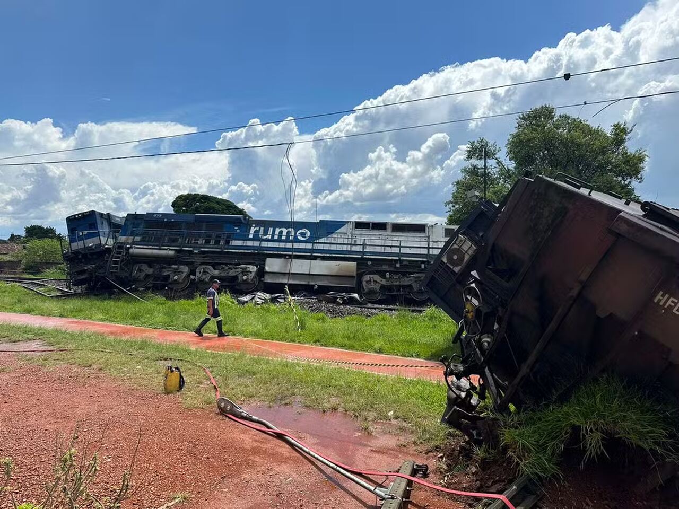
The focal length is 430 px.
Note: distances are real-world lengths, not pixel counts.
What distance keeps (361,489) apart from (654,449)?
2.14 m

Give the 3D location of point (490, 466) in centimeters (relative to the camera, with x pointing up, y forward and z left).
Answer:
(-178, 360, -127)

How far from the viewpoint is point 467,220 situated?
7340 millimetres

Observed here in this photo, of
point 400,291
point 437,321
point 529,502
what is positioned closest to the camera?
point 529,502

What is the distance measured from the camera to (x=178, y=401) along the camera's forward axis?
530cm

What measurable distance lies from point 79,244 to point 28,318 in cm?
803

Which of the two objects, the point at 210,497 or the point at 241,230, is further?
the point at 241,230

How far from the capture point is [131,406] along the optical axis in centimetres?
497

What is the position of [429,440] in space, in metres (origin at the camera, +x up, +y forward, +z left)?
(-1.98, 4.57, -0.96)

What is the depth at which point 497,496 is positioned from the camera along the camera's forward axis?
9.70ft

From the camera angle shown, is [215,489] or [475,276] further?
[475,276]

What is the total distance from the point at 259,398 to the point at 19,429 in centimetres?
259

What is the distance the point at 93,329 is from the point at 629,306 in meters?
12.5

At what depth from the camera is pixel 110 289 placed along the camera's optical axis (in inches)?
827

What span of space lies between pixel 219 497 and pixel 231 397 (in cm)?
249

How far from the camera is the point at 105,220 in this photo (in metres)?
22.2

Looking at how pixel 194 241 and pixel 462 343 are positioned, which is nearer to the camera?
pixel 462 343

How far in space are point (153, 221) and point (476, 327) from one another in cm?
2061

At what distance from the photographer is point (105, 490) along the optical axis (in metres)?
3.14

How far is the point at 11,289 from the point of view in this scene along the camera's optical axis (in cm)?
2006

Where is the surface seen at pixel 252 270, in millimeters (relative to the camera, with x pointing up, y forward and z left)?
(-730, 20016, 4073)

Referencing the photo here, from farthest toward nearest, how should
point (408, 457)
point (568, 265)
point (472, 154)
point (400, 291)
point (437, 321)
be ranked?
point (472, 154), point (400, 291), point (437, 321), point (408, 457), point (568, 265)

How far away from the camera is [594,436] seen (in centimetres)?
290
